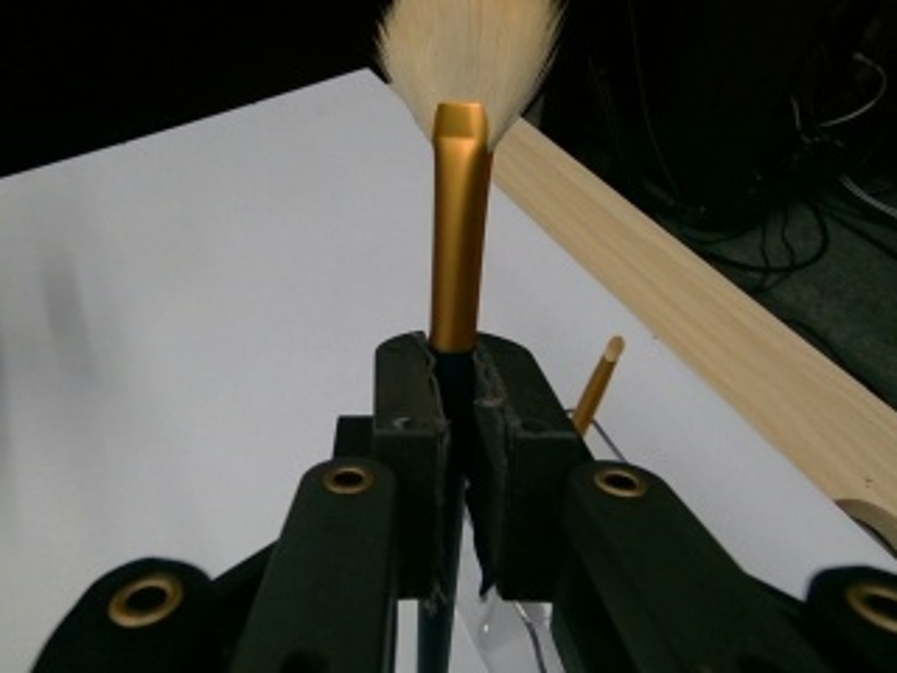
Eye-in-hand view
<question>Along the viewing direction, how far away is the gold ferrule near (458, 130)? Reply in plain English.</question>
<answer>Approximately 8.3 centimetres.</answer>
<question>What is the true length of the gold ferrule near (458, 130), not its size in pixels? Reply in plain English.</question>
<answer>Roughly 3.6 centimetres.</answer>
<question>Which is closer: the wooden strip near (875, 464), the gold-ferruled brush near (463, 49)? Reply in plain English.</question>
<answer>The gold-ferruled brush is closer to the camera.</answer>
